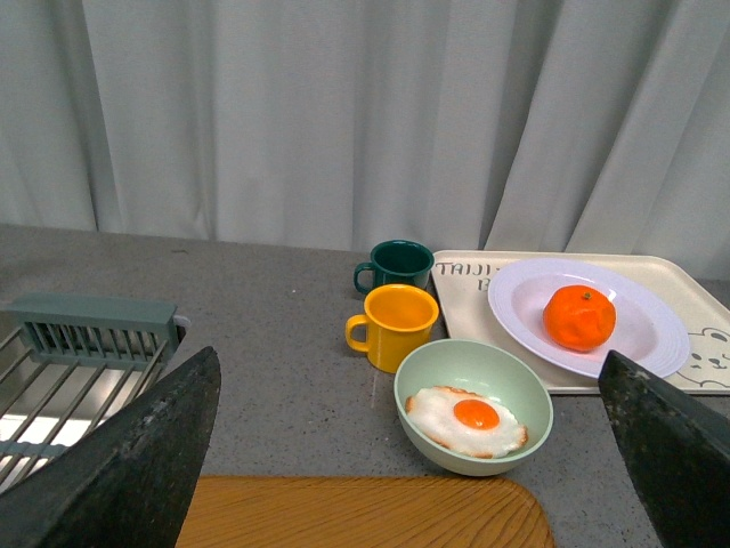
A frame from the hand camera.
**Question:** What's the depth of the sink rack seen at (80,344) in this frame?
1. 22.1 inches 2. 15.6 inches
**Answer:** 1. 22.1 inches

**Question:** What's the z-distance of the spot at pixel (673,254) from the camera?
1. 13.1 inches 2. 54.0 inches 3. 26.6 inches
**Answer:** 3. 26.6 inches

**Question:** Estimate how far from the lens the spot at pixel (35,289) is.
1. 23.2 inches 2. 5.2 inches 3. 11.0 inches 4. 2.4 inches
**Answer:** 1. 23.2 inches

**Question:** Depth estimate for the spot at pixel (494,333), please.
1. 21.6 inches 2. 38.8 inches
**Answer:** 1. 21.6 inches

